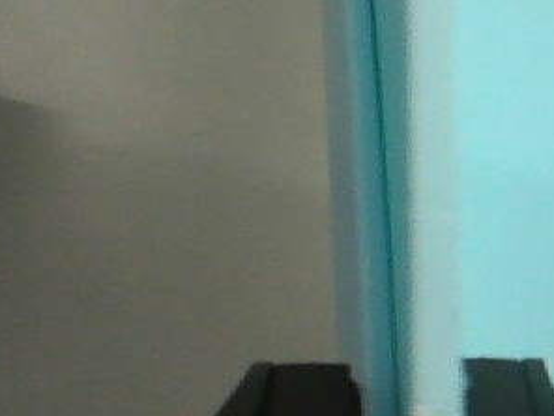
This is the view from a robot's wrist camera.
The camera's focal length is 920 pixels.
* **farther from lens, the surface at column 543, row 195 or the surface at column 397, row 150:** The surface at column 543, row 195
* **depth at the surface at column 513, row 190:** 21.9 cm
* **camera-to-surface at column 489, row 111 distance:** 22.7 cm
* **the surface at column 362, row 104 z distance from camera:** 11.1 cm
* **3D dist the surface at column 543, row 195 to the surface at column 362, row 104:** 11.3 cm
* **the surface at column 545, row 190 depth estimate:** 21.0 cm
